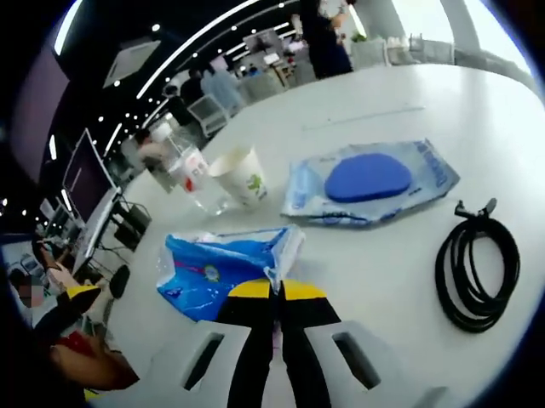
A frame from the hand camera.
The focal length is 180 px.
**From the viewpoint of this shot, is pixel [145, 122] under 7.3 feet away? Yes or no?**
No.

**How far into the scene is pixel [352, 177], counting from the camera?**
0.7 feet.

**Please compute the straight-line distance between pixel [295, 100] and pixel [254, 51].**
9.0 feet.

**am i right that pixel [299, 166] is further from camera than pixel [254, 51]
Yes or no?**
No.

